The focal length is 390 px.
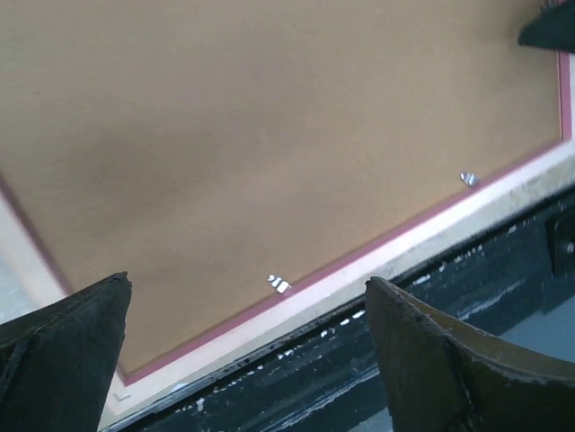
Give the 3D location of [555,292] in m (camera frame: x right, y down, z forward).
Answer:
(0.295, 0.085, 0.441)

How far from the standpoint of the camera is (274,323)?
0.926 ft

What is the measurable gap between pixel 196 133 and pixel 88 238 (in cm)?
9.0

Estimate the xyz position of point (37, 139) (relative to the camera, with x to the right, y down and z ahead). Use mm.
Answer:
(-136, -41, 200)

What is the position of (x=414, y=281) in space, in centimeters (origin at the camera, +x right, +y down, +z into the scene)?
(11.2, 5.8, 35.1)

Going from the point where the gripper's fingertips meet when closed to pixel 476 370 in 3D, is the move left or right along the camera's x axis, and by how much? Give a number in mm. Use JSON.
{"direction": "right", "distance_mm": 53}

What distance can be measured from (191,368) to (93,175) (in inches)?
5.70

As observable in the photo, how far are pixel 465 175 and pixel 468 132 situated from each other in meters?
0.035

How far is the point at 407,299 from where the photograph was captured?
116 millimetres

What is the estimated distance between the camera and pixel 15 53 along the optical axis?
18.7cm

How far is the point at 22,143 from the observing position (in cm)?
19.8

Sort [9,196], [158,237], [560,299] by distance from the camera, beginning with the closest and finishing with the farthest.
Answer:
[9,196] < [158,237] < [560,299]

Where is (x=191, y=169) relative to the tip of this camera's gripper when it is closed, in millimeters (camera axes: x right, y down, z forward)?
(-42, -54, 90)

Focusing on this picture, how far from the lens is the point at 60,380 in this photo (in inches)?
3.61

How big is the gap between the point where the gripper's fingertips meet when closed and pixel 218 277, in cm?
11.7

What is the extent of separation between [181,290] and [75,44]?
0.155 metres

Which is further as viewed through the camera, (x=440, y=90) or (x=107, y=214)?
(x=440, y=90)

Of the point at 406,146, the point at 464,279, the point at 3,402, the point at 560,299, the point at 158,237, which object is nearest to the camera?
the point at 3,402

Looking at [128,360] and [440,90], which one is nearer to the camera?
[128,360]

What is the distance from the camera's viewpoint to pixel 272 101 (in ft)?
0.810

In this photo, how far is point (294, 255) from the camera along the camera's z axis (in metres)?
0.278

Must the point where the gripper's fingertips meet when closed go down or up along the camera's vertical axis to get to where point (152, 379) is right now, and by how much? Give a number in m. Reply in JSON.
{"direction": "down", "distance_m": 0.086}

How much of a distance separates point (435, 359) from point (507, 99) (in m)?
0.309

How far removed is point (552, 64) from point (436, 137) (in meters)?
0.132

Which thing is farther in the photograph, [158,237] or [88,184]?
[158,237]

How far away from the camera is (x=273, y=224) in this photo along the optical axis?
265mm

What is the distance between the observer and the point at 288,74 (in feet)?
0.811
